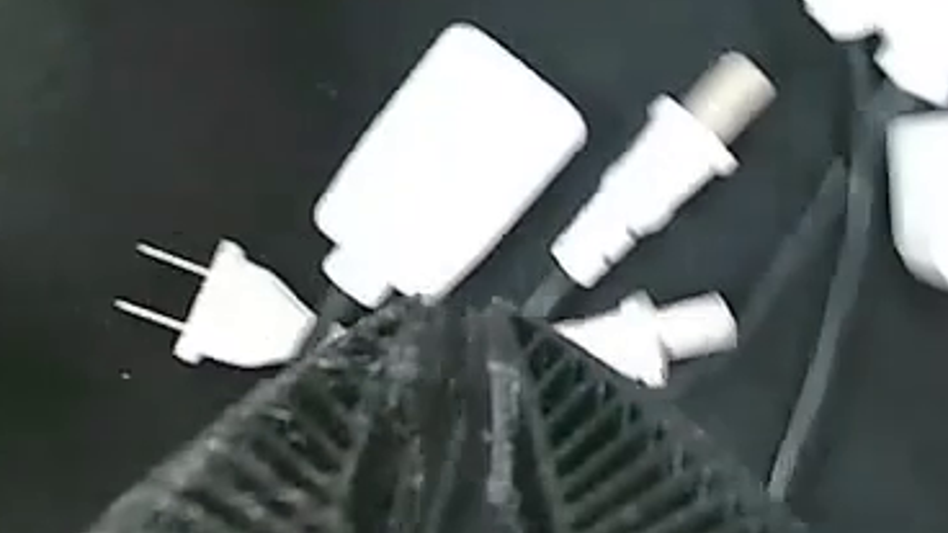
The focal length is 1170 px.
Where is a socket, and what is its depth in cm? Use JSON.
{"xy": [454, 168], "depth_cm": 22.3}
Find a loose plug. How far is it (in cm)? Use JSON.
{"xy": [222, 305], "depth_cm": 23.1}
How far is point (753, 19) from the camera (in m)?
0.236
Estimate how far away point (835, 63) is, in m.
0.237
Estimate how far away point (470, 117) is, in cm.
22.1
